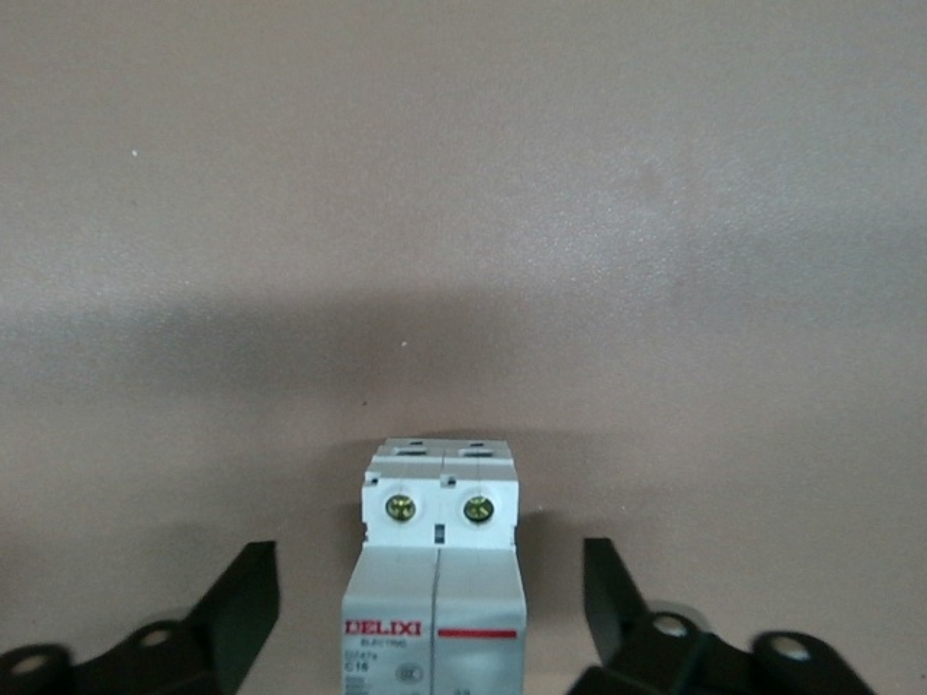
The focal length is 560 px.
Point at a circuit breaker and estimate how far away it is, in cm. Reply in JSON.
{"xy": [432, 607], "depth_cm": 11.1}
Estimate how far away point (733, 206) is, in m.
0.162
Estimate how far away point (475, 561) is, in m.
0.125
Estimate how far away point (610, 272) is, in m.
0.164
